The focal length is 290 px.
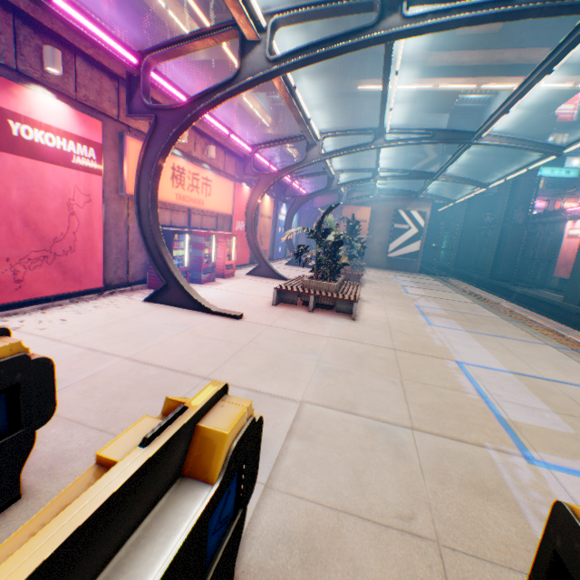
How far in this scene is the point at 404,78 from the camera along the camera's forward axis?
17.9 metres

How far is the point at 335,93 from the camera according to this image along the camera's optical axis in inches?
1049

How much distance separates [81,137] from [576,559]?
967 cm

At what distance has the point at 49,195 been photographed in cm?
643

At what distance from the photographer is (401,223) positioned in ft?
87.0

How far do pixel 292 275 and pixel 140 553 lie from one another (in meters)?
15.9

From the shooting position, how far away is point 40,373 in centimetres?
235

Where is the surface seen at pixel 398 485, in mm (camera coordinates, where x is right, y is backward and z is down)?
(1082, -2898, 1952)

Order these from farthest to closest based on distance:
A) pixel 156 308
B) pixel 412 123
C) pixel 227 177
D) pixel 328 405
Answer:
pixel 412 123 → pixel 227 177 → pixel 156 308 → pixel 328 405

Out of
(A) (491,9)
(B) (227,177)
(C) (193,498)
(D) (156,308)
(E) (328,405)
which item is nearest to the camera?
(C) (193,498)

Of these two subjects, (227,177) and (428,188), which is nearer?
(227,177)

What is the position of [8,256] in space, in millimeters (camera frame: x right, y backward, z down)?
(-5697, -5871, -688)

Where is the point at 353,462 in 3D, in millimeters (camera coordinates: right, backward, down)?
(689, -3129, 1863)

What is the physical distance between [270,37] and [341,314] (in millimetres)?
7238

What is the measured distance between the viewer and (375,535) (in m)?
2.38

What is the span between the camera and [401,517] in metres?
2.55

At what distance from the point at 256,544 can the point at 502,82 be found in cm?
2413

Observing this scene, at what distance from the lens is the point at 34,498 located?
92.9 inches

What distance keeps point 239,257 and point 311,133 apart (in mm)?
7412

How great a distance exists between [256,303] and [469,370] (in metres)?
6.06

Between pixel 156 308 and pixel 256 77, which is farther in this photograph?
pixel 156 308

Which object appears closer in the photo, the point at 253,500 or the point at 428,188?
the point at 253,500

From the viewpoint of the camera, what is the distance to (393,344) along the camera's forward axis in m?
6.98
